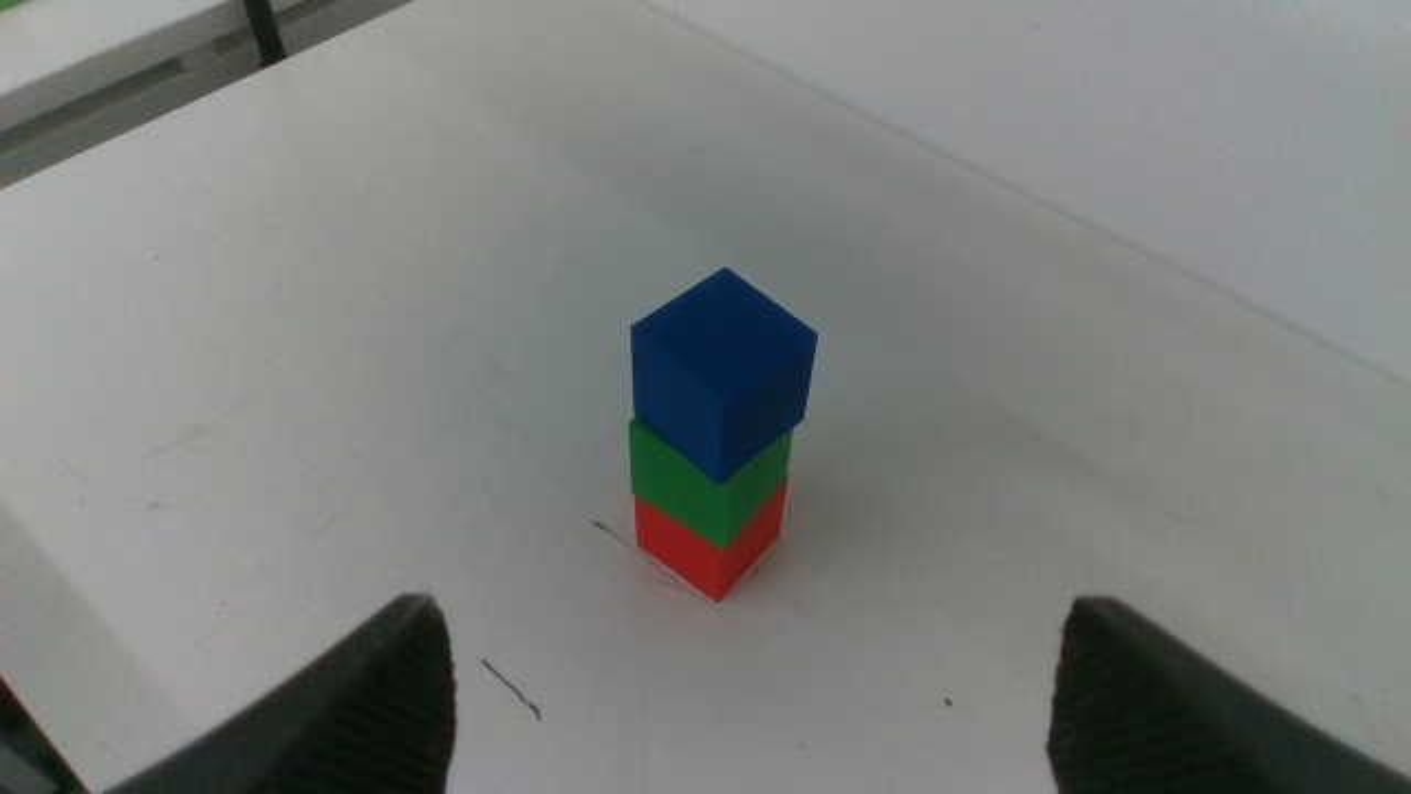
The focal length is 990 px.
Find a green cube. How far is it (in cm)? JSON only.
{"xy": [708, 506], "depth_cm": 39.4}
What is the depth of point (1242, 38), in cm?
53.1
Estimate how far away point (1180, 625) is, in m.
0.458
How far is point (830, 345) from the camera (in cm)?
56.9
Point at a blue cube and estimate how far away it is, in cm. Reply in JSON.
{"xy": [722, 349], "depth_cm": 34.7}
